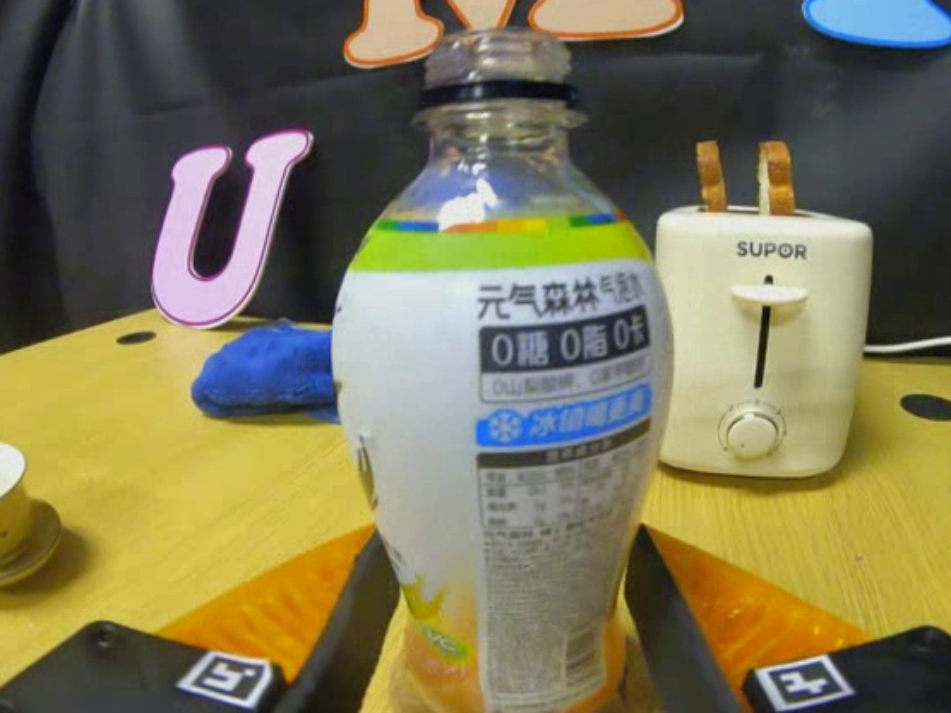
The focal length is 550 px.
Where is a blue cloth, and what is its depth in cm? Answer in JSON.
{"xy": [269, 372], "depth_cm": 39.1}
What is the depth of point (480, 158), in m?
0.097
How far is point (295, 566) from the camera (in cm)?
11.3
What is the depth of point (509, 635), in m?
0.099
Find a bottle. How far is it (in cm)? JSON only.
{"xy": [497, 307], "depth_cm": 8.2}
